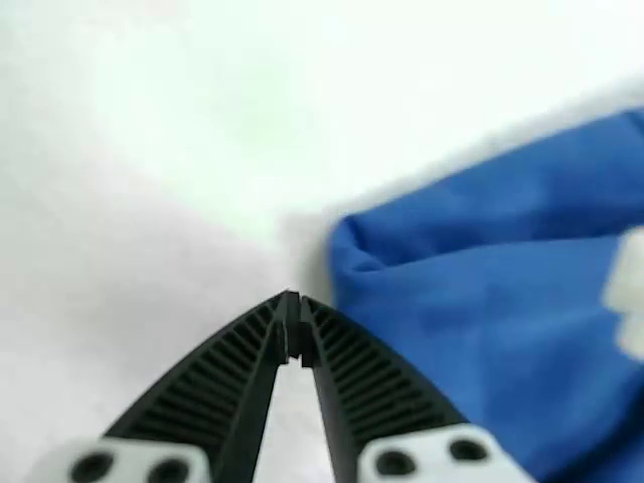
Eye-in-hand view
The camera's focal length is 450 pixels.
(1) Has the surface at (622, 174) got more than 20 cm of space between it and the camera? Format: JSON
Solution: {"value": false}
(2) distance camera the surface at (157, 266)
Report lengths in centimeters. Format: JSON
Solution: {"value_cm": 13.5}
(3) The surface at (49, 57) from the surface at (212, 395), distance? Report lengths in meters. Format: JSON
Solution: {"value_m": 0.096}
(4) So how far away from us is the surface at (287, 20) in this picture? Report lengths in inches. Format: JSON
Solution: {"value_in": 4.5}
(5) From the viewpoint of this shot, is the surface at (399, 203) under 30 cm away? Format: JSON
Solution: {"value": true}
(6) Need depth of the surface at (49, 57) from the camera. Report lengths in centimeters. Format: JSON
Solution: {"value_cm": 11.8}
